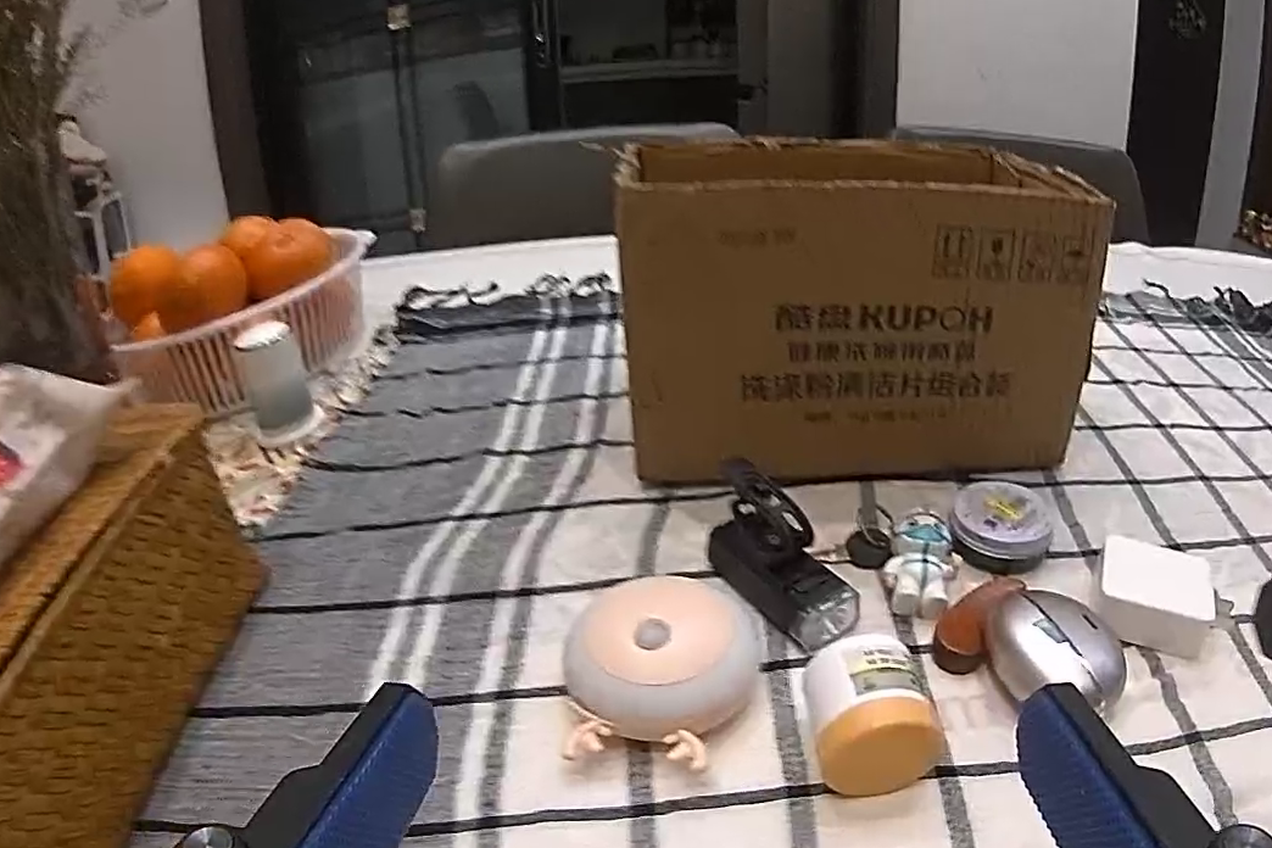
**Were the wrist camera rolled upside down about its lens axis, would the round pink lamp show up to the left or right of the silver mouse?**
right

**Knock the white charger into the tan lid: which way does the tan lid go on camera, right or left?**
left

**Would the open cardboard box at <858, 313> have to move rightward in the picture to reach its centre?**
no

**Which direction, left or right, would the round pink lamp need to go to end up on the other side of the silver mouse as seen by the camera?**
right

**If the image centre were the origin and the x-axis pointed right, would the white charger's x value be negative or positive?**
positive

